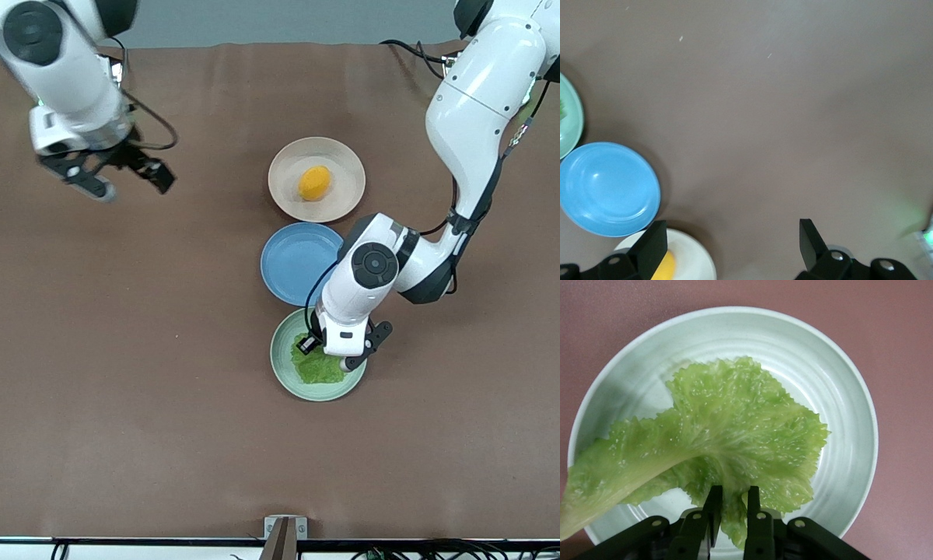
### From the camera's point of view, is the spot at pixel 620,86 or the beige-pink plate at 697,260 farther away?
the beige-pink plate at 697,260

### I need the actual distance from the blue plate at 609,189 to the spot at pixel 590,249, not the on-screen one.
0.16 m

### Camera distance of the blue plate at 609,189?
0.44 m

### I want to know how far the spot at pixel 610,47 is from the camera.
0.39 m

